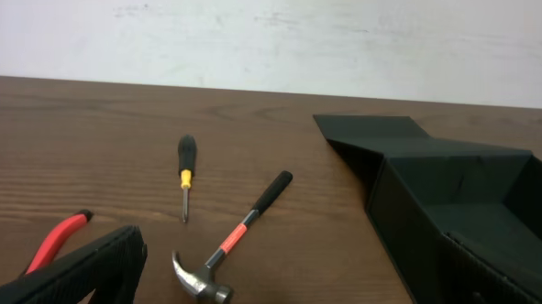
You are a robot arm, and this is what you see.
Q1. would 120 millimetres of forward travel leave the gripper short of the screwdriver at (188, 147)
Yes or no?
A1. yes

Q2. Say whether the arm needs to shift left or right to align with the screwdriver.
A2. To line up with the screwdriver, the gripper must shift left.

